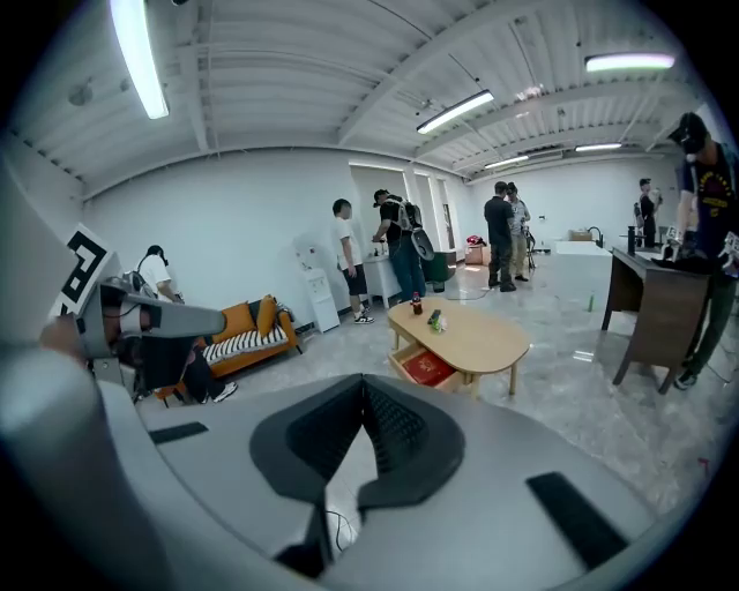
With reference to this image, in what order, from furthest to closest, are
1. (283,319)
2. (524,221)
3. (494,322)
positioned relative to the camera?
(524,221), (283,319), (494,322)

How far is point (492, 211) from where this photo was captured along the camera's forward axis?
6.994 feet

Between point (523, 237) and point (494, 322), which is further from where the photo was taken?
point (523, 237)

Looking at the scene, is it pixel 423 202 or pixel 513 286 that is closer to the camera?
pixel 513 286

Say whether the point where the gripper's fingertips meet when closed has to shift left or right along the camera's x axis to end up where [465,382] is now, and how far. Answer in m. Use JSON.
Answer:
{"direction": "right", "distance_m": 0.461}

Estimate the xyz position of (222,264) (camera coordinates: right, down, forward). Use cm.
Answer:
(-181.8, -31.5, 183.0)

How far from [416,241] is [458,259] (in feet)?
10.567

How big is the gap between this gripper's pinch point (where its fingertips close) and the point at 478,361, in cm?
76.6

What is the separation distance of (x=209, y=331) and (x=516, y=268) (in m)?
3.679

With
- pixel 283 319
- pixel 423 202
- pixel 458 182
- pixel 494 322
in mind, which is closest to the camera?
pixel 494 322

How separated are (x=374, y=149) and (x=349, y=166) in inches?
25.49

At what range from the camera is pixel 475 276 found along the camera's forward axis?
10.784ft

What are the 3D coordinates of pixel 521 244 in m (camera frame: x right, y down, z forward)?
(2.564, -0.759, 2.294)

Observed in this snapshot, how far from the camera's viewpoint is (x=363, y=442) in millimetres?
800

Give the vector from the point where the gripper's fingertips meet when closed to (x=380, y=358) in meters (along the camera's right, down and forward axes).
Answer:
(0.135, 0.583, 1.448)

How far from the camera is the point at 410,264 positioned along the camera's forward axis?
96.89 inches

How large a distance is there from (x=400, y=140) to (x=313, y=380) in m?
4.159

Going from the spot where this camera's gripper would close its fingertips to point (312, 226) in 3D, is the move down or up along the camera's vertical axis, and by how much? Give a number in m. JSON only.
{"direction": "up", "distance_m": 0.990}

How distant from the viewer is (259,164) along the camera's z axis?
75.71 inches

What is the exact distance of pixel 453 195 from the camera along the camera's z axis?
4.577m

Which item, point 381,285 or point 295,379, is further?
point 381,285

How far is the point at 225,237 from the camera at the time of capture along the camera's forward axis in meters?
1.823

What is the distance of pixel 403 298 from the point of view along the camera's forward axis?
2.582 m

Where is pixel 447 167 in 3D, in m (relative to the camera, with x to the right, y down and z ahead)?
(2.236, -3.377, 4.013)

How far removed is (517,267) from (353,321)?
116.06 inches

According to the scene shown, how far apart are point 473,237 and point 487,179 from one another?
88.58 inches

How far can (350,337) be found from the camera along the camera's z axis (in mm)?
2078
